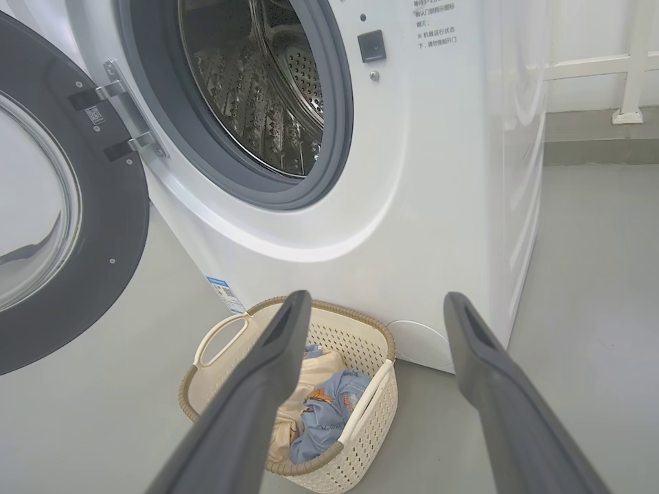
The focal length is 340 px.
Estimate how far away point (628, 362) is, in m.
0.500
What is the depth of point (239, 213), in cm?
54.8
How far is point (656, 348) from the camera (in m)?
0.505
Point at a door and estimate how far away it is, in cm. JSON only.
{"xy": [114, 226], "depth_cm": 51.1}
